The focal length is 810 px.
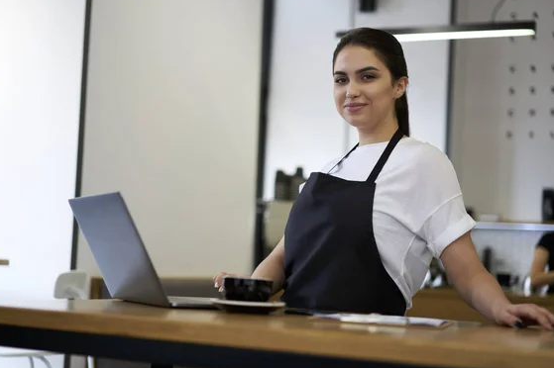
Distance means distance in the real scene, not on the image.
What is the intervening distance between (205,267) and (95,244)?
3.77 metres

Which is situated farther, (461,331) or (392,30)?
(392,30)

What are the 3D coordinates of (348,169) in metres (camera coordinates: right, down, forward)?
(0.17, -0.03, 1.90)

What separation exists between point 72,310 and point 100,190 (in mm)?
3024

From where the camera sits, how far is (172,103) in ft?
16.4

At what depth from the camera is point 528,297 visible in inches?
170

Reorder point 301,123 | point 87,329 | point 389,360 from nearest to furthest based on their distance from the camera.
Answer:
point 389,360, point 87,329, point 301,123

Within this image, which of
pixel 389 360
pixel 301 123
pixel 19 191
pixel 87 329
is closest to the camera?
pixel 389 360

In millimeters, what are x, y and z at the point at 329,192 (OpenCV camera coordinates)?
(117, 19, 1812)

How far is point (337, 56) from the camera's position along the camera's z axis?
6.52 ft

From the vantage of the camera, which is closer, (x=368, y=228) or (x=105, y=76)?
(x=368, y=228)

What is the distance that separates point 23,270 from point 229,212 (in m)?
1.98

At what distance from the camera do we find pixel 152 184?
4.77 metres

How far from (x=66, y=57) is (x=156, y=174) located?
3.10 feet

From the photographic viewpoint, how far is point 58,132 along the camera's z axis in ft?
13.6

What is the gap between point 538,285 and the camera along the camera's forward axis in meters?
5.25

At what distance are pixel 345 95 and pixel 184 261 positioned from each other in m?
3.34

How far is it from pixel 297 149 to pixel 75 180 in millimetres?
2803

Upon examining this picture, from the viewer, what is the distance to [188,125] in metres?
5.17

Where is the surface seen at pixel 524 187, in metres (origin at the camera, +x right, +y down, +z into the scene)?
(2.17, 0.03, 7.13)

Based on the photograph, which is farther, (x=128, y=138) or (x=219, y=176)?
(x=219, y=176)

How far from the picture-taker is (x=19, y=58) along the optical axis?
161 inches

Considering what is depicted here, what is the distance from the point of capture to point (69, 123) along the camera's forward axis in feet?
13.6
